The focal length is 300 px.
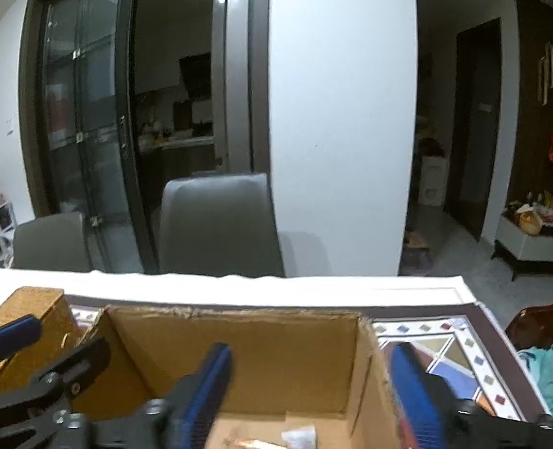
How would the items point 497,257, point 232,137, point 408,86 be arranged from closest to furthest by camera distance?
point 408,86 < point 232,137 < point 497,257

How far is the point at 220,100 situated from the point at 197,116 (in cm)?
230.1

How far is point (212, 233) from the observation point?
94.3 cm

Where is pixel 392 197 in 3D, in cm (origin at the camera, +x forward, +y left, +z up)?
(124.0, -50.3, 12.8)

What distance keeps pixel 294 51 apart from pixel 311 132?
1.157ft

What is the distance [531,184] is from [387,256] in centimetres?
157.0

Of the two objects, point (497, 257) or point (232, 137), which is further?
point (497, 257)

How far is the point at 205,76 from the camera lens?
3145mm

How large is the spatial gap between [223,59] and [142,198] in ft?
2.718

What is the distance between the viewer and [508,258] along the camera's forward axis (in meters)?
1.809

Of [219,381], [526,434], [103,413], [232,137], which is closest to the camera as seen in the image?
[526,434]

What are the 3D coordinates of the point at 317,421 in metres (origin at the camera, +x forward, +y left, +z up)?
(0.260, -0.038, -0.203)

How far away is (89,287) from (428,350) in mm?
667

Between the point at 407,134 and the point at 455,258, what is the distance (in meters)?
1.375

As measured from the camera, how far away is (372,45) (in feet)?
3.309

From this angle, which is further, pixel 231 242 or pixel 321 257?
pixel 321 257

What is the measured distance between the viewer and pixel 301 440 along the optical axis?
22.6cm

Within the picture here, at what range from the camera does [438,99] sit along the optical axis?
2.986 metres

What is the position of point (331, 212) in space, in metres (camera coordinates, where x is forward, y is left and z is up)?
(1.298, -0.237, 0.055)

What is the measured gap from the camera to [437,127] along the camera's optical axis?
3.080 metres

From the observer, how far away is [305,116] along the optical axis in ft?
3.797

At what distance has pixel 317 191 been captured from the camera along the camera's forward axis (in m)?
1.271

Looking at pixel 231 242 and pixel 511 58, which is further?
pixel 511 58
